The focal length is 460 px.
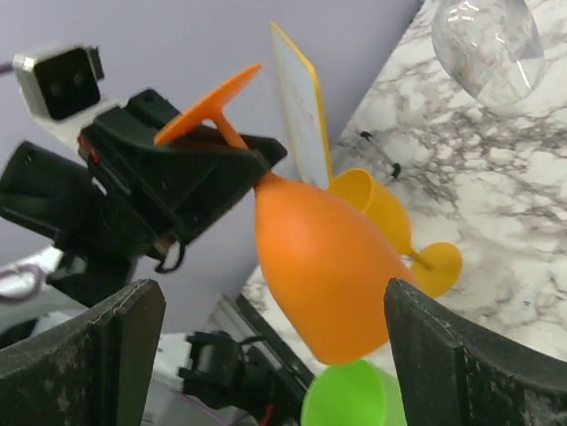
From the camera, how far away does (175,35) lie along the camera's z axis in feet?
2.59

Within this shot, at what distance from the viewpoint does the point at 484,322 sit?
46.2cm

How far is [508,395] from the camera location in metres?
0.06

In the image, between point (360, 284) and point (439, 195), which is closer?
point (360, 284)

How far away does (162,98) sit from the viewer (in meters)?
0.32

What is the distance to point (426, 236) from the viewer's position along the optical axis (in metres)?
0.59

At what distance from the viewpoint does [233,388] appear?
590 millimetres

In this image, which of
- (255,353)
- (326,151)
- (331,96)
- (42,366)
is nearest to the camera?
(42,366)

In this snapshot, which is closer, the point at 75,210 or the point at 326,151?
the point at 75,210

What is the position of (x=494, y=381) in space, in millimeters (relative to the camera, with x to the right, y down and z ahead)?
(32, 26, 67)

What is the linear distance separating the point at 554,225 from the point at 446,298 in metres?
0.14

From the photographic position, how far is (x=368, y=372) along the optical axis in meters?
0.35

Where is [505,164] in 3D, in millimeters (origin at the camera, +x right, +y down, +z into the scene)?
(269, -58, 547)

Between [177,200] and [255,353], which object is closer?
[177,200]

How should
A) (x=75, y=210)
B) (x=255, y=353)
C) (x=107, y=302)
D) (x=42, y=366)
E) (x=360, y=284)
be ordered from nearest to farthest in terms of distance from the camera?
1. (x=42, y=366)
2. (x=107, y=302)
3. (x=360, y=284)
4. (x=75, y=210)
5. (x=255, y=353)

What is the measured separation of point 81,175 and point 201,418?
557mm

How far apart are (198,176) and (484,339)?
21.6cm

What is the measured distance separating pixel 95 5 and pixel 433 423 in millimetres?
808

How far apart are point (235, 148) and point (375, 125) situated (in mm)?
601

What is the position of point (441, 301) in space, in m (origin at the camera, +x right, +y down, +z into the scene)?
(0.182, 0.102, 0.517)

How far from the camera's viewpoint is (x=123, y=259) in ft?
1.30

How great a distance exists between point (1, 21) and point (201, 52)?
0.30m

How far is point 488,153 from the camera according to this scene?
1.893 feet
